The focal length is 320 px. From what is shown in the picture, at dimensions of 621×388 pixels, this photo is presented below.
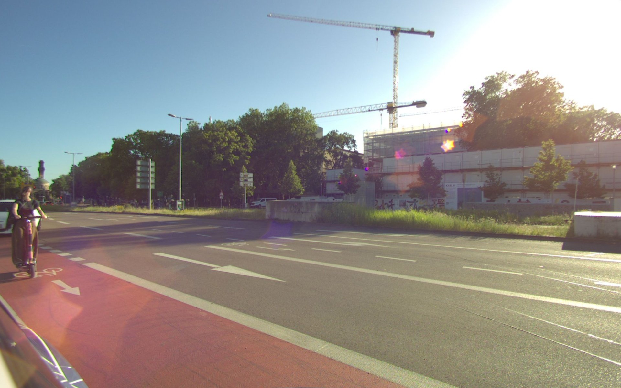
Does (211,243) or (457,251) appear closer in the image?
(457,251)

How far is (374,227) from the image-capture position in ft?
46.1

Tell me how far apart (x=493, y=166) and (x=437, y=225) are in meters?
34.6

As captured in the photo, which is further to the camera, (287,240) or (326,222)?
(326,222)

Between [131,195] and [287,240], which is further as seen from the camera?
[131,195]

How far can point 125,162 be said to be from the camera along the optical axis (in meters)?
79.9

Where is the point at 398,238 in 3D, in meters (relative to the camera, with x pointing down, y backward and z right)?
(1.51, -10.88, 3.14)

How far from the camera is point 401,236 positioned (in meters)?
11.6

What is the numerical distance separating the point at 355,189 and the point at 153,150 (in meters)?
60.2

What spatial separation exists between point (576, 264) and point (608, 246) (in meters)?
3.40

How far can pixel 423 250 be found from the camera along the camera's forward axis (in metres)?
8.53

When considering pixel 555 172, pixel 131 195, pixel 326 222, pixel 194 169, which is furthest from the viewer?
pixel 131 195

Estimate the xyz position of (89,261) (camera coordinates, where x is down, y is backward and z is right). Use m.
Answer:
(1.62, -7.86, -5.27)

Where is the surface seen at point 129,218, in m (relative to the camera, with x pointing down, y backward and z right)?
(1.97, -25.49, -13.88)

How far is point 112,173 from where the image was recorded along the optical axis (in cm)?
7931

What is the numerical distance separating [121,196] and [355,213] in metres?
76.7

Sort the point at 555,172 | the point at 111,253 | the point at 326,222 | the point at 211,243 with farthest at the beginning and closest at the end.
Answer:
the point at 555,172 → the point at 326,222 → the point at 211,243 → the point at 111,253

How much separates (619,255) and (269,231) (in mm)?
11018

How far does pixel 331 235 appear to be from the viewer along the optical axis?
1227 cm

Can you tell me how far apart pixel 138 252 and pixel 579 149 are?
1892 inches

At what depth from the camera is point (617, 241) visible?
288 inches

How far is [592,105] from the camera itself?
5411 cm

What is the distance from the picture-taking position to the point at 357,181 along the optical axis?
1421 inches
